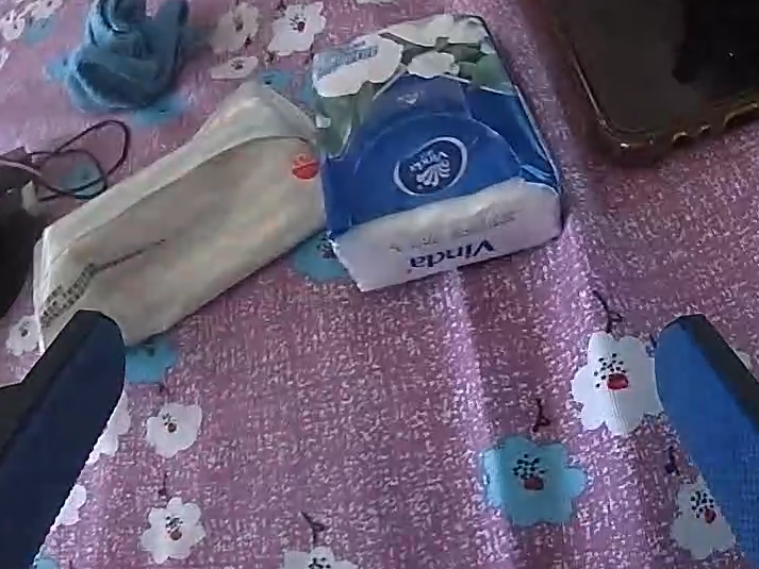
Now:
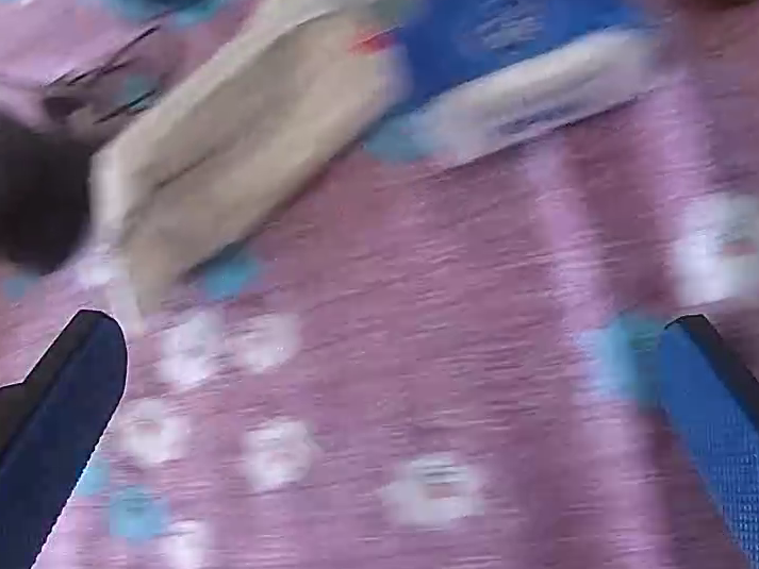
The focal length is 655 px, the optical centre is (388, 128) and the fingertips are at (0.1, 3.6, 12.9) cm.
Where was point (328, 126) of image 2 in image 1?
[257, 239]
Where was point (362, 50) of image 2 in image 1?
[297, 175]
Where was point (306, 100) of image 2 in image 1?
[239, 213]
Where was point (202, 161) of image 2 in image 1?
[136, 253]
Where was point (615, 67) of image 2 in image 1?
[525, 215]
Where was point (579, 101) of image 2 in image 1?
[489, 243]
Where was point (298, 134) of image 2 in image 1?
[229, 243]
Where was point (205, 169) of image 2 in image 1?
[139, 261]
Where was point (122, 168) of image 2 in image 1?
[62, 247]
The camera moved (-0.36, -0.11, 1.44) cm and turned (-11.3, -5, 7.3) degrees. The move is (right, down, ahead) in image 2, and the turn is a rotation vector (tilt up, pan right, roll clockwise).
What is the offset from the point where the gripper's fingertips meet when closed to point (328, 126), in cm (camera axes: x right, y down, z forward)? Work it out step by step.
In image 1: (257, 239)
Lens distortion: small
Without the rotation = (257, 239) rotated by (11.3, 5, -7.3) degrees = (324, 120)
Shift in y = 120 - 126 = -6 px, too small to triangulate
Depth by eye: about 17.8 cm
Right of the camera = (x - centre x) * depth / focal length = (328 - 388) * 17.8 / 655 = -1.6 cm
Down from the camera = (y - centre y) * depth / focal length = (126 - 128) * 17.8 / 655 = -0.1 cm
From the fingertips = (right, down, depth) - fingertips = (-1.6, -0.1, 17.8) - (0.1, 3.6, 12.9) = (-1.7, -3.7, 4.9) cm
Would closing now pinch that exact spot? no
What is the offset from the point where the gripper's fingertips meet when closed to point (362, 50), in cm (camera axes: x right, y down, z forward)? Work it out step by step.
In image 1: (297, 175)
Lens distortion: small
Without the rotation = (297, 175) rotated by (11.3, 5, -7.3) degrees = (353, 53)
Shift in x = 353 - 362 = -9 px, too small to triangulate
Depth by eye: about 17.6 cm
Right of the camera = (x - centre x) * depth / focal length = (362 - 388) * 17.6 / 655 = -0.7 cm
Down from the camera = (y - centre y) * depth / focal length = (50 - 128) * 17.6 / 655 = -2.1 cm
From the fingertips = (right, down, depth) - fingertips = (-0.7, -2.1, 17.6) - (0.1, 3.6, 12.9) = (-0.8, -5.7, 4.7) cm
Would closing now pinch that exact spot? no
